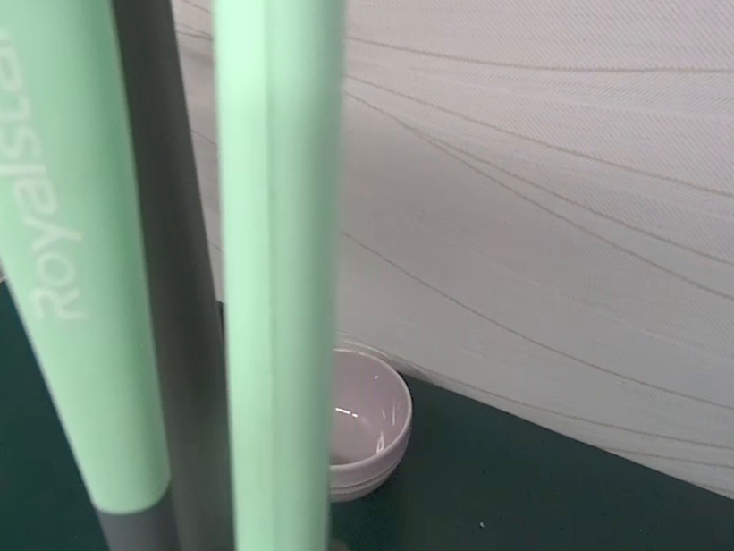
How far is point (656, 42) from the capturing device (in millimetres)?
394

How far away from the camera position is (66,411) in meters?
0.08

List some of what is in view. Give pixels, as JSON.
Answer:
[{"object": "mint-handled spatula", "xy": [274, 273]}]

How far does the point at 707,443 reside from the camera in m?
0.49

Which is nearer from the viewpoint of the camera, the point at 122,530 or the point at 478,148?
the point at 122,530

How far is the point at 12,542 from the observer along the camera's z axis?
1.360 ft

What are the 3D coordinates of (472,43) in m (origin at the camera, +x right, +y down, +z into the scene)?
(0.073, -0.159, 0.448)

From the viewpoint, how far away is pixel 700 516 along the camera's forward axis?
1.571 ft

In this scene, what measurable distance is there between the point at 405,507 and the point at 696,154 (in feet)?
0.97

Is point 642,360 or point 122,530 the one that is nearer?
point 122,530

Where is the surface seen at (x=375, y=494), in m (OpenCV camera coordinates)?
(0.003, 0.152, 0.473)

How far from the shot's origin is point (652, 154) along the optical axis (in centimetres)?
42.4

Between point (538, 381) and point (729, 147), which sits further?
point (538, 381)

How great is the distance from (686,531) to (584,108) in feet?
0.92

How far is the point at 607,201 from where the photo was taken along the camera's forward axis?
452 millimetres

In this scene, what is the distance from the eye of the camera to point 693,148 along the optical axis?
41.1cm

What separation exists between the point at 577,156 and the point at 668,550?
256mm

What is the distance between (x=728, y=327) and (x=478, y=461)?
19.3cm
